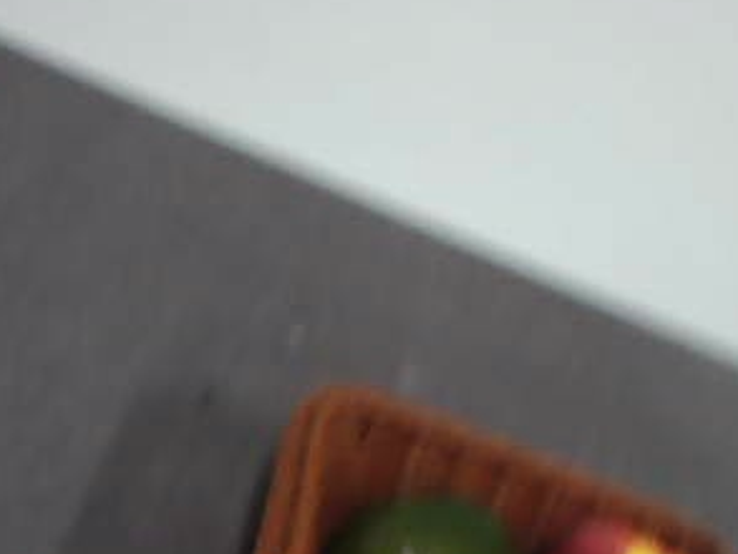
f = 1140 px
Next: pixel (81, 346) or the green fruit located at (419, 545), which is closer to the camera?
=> Depth-wise, of pixel (81, 346) and the green fruit located at (419, 545), the nearer is the green fruit located at (419, 545).
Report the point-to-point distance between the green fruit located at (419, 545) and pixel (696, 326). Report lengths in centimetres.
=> The actual distance between the green fruit located at (419, 545) and pixel (696, 326) is close to 47 centimetres.
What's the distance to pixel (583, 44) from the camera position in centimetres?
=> Seen from the camera, pixel (583, 44) lies at a depth of 71 centimetres.
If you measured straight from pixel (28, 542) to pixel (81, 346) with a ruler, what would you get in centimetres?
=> The distance of pixel (28, 542) from pixel (81, 346) is about 13 centimetres.
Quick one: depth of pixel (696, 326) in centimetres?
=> From the lens, pixel (696, 326) is about 80 centimetres away.
